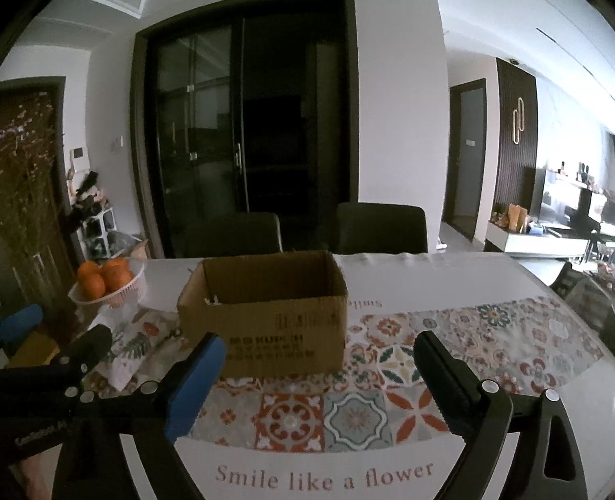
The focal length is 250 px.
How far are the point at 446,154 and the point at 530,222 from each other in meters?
1.693

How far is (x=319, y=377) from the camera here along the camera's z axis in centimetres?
36.4

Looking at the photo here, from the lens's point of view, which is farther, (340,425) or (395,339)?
(395,339)

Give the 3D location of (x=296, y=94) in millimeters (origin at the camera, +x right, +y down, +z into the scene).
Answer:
(-84, -1048, 1458)

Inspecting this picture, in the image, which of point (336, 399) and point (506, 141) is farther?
point (506, 141)

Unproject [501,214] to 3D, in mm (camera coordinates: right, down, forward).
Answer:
(2099, -421, 2113)

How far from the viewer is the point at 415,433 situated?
25.0cm

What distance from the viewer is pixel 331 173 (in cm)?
169.8

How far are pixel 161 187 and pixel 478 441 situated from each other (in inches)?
79.45

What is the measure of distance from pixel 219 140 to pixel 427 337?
1735mm

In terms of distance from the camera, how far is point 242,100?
1.410 metres

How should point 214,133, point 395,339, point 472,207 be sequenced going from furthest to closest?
1. point 472,207
2. point 214,133
3. point 395,339

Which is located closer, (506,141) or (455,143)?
(506,141)

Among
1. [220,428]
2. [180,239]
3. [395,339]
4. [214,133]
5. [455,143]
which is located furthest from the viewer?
[455,143]

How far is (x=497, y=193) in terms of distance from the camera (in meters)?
2.156

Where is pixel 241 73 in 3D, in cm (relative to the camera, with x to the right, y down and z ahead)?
(-44.5, -116.7, 131.9)

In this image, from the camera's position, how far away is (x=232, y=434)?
266 millimetres

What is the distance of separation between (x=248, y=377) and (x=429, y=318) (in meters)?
0.379

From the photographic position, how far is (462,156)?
2.945m

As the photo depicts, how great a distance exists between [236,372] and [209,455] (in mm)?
146

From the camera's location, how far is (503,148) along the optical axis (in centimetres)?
193.5

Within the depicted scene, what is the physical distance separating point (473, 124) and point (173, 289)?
12.030ft

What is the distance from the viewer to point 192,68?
1275mm
